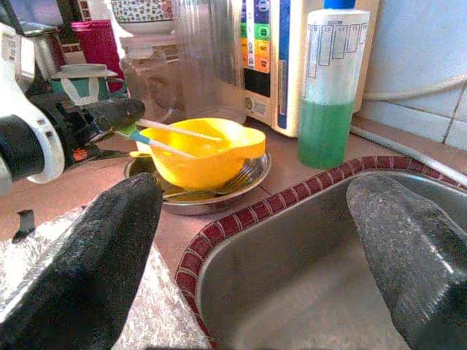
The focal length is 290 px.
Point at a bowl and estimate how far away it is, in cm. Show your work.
Pixel: (220, 160)
Endpoints: (154, 164), (265, 140)
Apparent size = sqrt((265 - 154)**2 + (164 - 140)**2) = 114 px
True size ~ 11.6 cm
Distance from the camera = focal length * true size / apparent size = 290 * 11.6 / 114 = 29.5 cm
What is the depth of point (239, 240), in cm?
29.2
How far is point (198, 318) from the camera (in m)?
0.19
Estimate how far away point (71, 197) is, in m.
0.34
